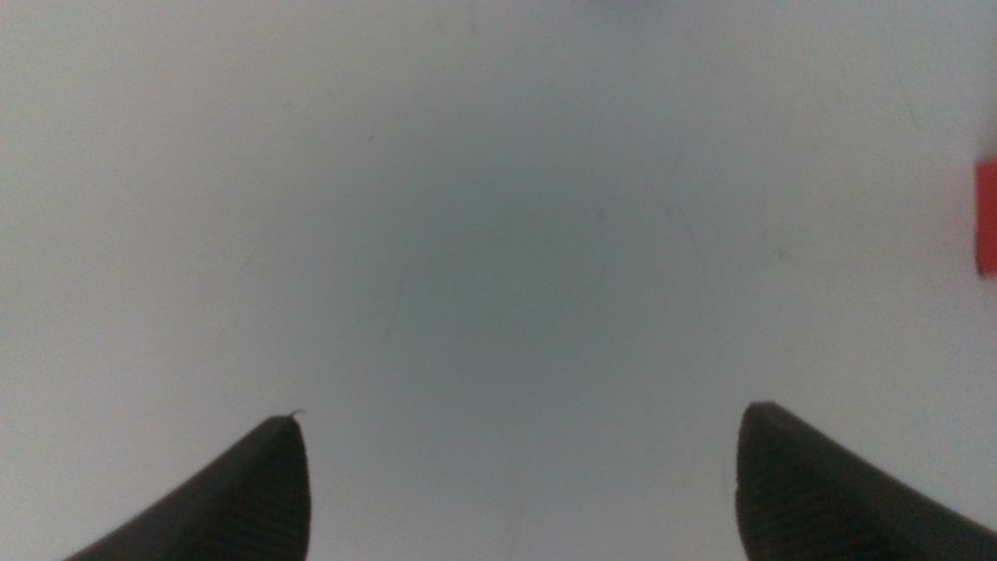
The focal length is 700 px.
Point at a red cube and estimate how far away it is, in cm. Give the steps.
Pixel: (988, 218)
Edges: (986, 159), (986, 276)
Apparent size = 276 − 159 = 117 px
Physical size ≈ 5.4 cm
Depth = focal length × physical size ÷ apparent size = 700 × 5.4 ÷ 117 = 32.3 cm
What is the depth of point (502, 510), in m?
0.303
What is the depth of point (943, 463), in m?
0.321
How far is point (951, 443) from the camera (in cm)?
32.1
